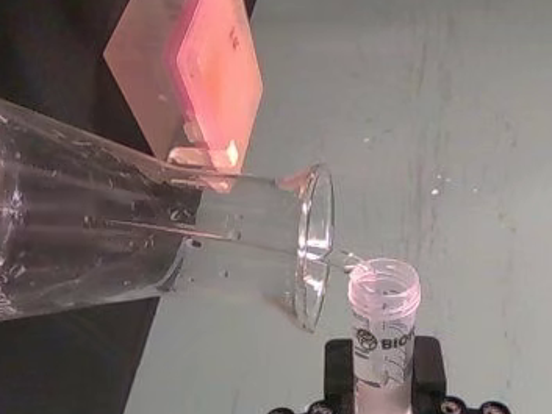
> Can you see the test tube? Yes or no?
yes
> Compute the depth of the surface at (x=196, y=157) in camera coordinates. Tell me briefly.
The surface at (x=196, y=157) sits about 15.8 inches away.
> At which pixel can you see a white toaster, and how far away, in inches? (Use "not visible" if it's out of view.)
not visible
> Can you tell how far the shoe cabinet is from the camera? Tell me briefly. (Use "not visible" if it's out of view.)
not visible
